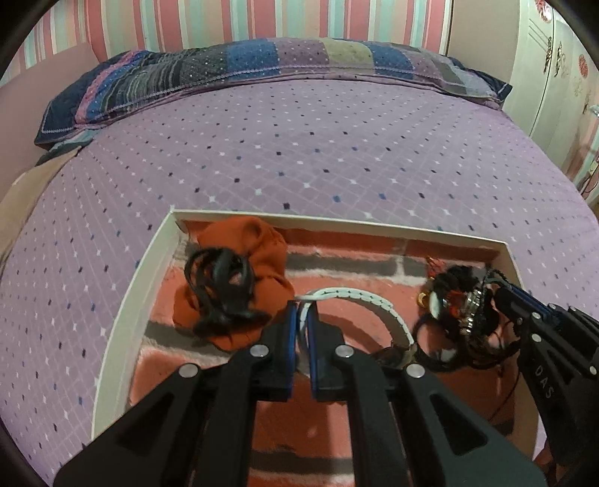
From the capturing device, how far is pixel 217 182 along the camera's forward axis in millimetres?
259

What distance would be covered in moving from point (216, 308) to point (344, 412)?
106 mm

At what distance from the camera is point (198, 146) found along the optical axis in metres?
0.33

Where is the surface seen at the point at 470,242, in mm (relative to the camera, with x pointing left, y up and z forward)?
(-158, 3, 171)

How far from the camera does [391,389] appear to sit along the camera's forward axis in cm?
6.3

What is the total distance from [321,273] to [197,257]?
9.9 cm

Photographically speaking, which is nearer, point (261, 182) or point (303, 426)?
point (303, 426)

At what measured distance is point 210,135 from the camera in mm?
346

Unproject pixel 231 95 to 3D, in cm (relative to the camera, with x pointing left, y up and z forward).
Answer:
(18.0, 40.1, 50.2)

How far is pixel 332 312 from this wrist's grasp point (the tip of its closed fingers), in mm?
45

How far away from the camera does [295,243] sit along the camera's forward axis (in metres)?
0.20

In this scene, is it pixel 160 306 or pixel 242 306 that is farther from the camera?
pixel 160 306

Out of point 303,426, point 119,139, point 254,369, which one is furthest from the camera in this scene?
point 119,139

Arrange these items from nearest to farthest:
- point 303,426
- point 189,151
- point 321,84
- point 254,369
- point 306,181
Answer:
point 254,369 → point 303,426 → point 306,181 → point 189,151 → point 321,84

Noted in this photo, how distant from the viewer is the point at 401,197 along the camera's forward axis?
239mm

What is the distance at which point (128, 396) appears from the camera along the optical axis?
0.11 metres

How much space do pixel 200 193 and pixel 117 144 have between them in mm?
388

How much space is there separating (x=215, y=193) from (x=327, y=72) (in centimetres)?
62.4

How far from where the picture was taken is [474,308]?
12.2 centimetres

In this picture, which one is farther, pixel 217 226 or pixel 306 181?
pixel 306 181

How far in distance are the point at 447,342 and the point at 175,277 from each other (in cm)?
23.5

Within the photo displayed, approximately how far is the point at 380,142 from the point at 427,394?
0.35m

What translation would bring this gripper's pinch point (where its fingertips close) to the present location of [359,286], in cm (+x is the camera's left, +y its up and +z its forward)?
(-4.8, 0.3, 4.7)

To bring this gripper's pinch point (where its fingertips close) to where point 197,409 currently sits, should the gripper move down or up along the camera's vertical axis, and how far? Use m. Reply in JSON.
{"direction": "down", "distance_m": 0.018}

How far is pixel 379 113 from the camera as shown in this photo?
412mm

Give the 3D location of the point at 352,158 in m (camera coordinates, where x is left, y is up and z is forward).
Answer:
(-0.070, 0.115, 0.284)

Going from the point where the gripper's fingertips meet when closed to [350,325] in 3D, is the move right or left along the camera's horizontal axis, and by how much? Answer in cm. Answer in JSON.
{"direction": "right", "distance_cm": 3.7}
